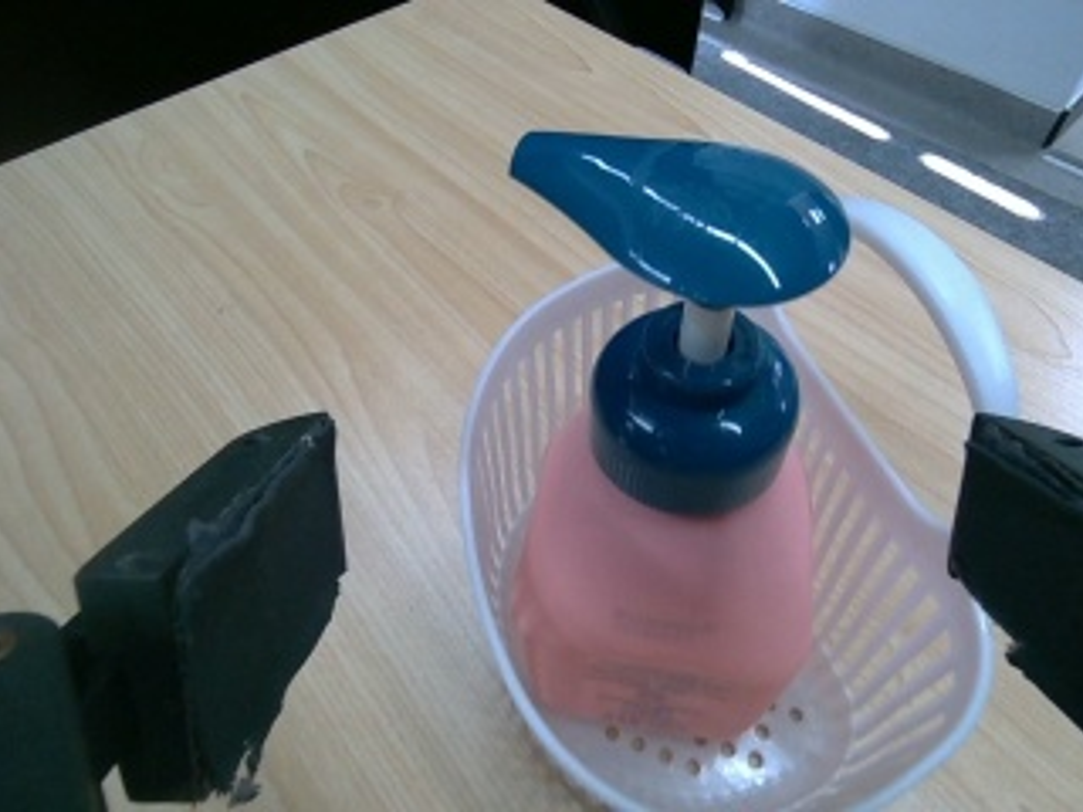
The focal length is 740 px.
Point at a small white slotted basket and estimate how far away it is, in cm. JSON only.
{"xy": [874, 715], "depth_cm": 19.3}
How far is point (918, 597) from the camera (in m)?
0.163
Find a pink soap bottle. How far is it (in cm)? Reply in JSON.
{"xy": [665, 566], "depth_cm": 14.0}
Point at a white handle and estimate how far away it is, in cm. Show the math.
Position in the image: (942, 282)
Opposite edges: (878, 205), (1018, 404)
Span in the image = sqrt((1018 - 878)**2 + (404 - 205)**2) = 243 px
Real span ~ 4.5 cm
Depth = focal length * real span / span in the image = 740 * 4.5 / 243 = 13.7 cm
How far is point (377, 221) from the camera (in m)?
0.358
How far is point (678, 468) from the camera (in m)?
0.125
